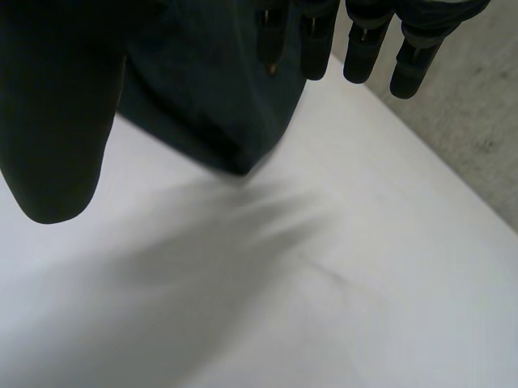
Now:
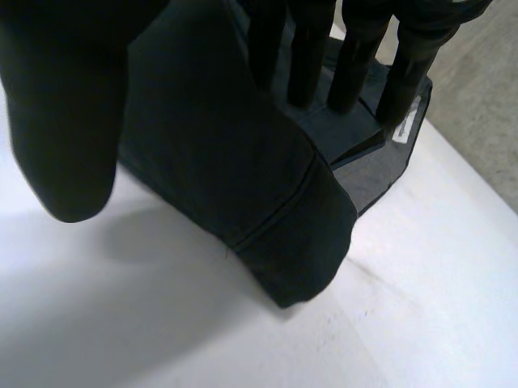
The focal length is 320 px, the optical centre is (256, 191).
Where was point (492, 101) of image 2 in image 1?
[454, 97]
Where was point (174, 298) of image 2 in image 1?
[176, 320]
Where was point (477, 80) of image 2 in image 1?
[440, 78]
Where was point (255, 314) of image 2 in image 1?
[243, 326]
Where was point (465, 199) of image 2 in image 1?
[432, 193]
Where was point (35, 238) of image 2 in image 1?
[60, 283]
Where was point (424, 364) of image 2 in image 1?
[387, 351]
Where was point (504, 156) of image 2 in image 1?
[468, 147]
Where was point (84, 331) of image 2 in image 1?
[109, 355]
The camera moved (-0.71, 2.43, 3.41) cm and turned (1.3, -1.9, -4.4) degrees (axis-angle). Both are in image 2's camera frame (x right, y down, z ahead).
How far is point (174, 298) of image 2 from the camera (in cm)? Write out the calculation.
In image 1: (176, 320)
Lens distortion: small
Without the rotation = (176, 320) rotated by (-1.3, 1.9, 4.4) degrees = (177, 321)
Shift in y = 321 − 298 = 23 px
Pixels from centre = 321 − 191 = 130 px
Depth = (focal length × move down − pixels from centre × move ahead) ÷ shift = (320 × 2.43 − 130 × 3.41) ÷ 23 = (777.6 − 443.3) ÷ 23 = 334.3 ÷ 23 = 14.5 cm
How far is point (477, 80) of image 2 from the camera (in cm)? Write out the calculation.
In image 1: (440, 78)
Lens distortion: small
Without the rotation = (440, 78) rotated by (-1.3, 1.9, 4.4) degrees = (461, 99)
Shift in y = 99 − 80 = 19 px
Pixels from centre = 99 − 191 = -92 px
Depth = (focal length × move down − pixels from centre × move ahead) ÷ shift = (320 × 2.43 − (-92) × 3.41) ÷ 19 = (777.6 − (-313.72)) ÷ 19 = 1091.32 ÷ 19 = 57.4 cm
